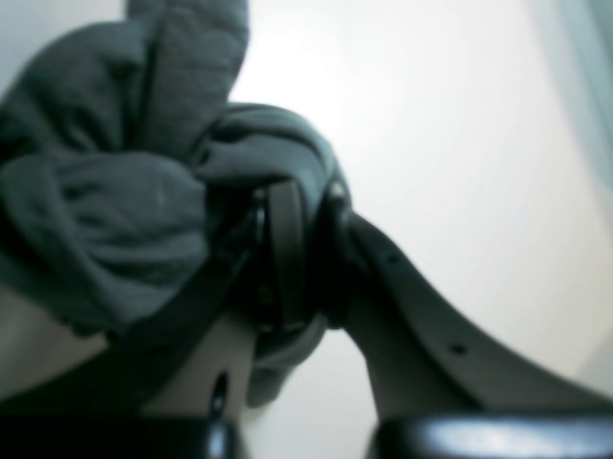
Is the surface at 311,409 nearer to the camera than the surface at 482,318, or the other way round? Should be the surface at 311,409.
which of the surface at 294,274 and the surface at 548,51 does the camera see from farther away It would be the surface at 548,51.
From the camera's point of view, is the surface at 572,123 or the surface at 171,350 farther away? I think the surface at 572,123.
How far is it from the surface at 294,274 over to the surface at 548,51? Approximately 53 cm.
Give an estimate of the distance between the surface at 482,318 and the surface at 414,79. Approximately 27 cm.
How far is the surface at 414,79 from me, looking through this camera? Depth: 36 cm.
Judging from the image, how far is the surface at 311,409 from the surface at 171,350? roughly 28 cm
